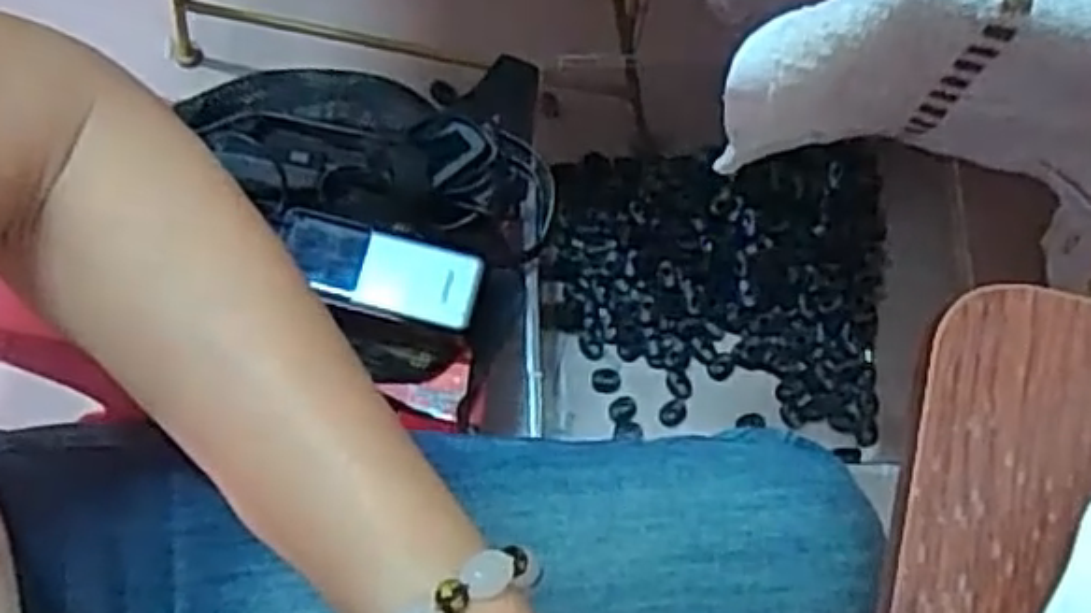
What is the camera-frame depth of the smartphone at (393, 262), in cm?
69.2
